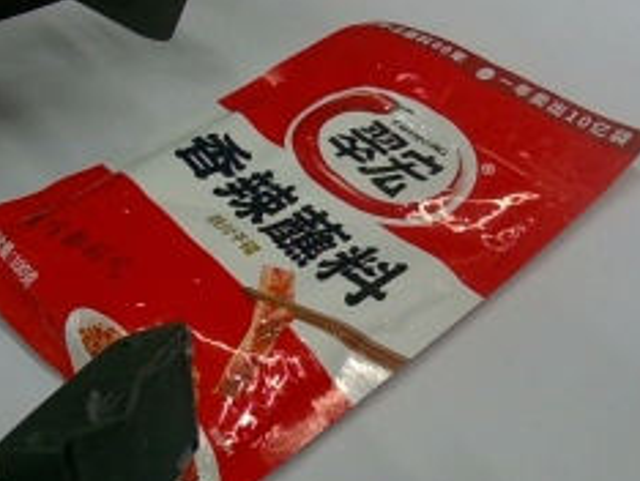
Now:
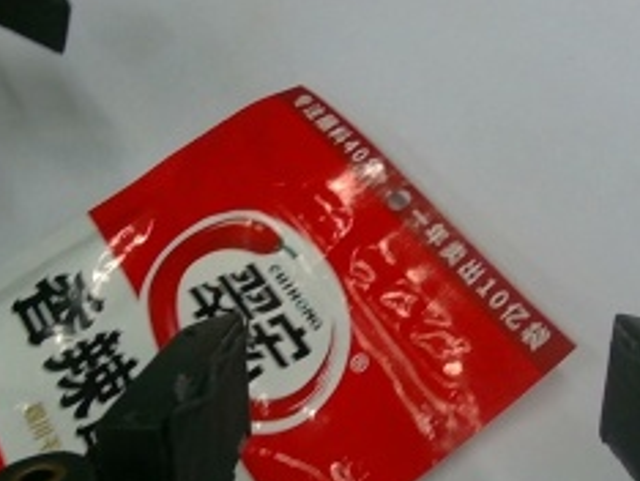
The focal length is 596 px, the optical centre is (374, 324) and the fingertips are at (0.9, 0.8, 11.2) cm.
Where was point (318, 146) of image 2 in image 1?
[409, 47]
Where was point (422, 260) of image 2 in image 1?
[516, 107]
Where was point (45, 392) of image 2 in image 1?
[220, 208]
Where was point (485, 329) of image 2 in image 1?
[578, 139]
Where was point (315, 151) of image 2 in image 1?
[408, 50]
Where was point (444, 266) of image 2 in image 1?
[535, 108]
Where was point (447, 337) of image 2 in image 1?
[550, 148]
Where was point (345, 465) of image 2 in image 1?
[496, 235]
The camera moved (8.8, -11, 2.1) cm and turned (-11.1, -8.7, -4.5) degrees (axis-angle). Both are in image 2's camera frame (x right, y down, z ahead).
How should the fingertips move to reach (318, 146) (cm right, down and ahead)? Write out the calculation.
Same point in image 1: (409, 47)
Lens distortion: small
With the camera's turn undone = (409, 47) rotated by (11.1, 8.7, 4.5) degrees = (542, -111)
Shift in y = -111 − 146 = -257 px
Pixels from centre = -111 − 324 = -435 px
Depth = (focal length × move down − pixels from centre × move ahead) / shift = (596 × (-11) − (-435) × 2.1) / (-257) = (-6556 − (-913.5)) / (-257) = -5642.5 / (-257) = 22.0 cm
Right of the camera = (x − centre x) × depth / focal length = (318 − 374) × 22.0 / 596 = -2.1 cm
Down from the camera = (y − centre y) × depth / focal length = (146 − 324) × 22.0 / 596 = -6.6 cm
From the fingertips = (right, down, depth) − fingertips = (-2.1, -6.6, 22.0) − (0.9, 0.8, 11.2) = (-3.0, -7.4, 10.8) cm
Between the fingers? no
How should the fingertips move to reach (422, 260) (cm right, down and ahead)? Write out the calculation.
Same point in image 1: (516, 107)
Lens distortion: small
With the camera's turn undone = (516, 107) rotated by (11.1, 8.7, 4.5) degrees = (661, -35)
Shift in y = -35 − 260 = -295 px
Pixels from centre = -35 − 324 = -359 px
Depth = (focal length × move down − pixels from centre × move ahead) / shift = (596 × (-11) − (-359) × 2.1) / (-295) = (-6556 − (-753.9)) / (-295) = -5802.1 / (-295) = 19.7 cm
Right of the camera = (x − centre x) × depth / focal length = (422 − 374) × 19.7 / 596 = 1.6 cm
Down from the camera = (y − centre y) × depth / focal length = (260 − 324) × 19.7 / 596 = -2.1 cm
From the fingertips = (right, down, depth) − fingertips = (1.6, -2.1, 19.7) − (0.9, 0.8, 11.2) = (0.7, -2.9, 8.5) cm
Between the fingers? no
